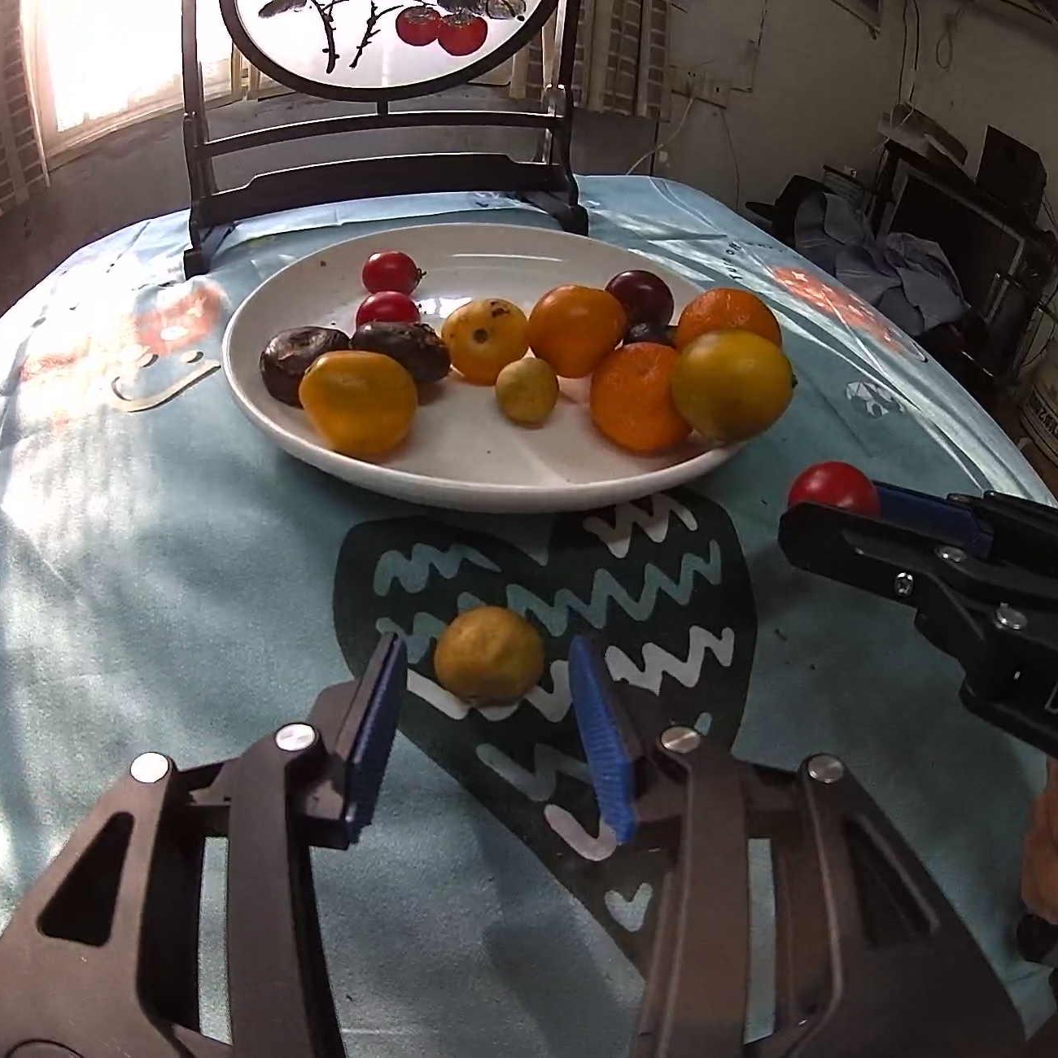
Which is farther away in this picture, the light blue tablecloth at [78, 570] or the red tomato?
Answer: The light blue tablecloth.
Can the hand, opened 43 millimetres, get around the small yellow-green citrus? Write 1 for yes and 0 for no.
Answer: 1
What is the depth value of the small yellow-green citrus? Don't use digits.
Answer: One hundred twenty-two millimetres.
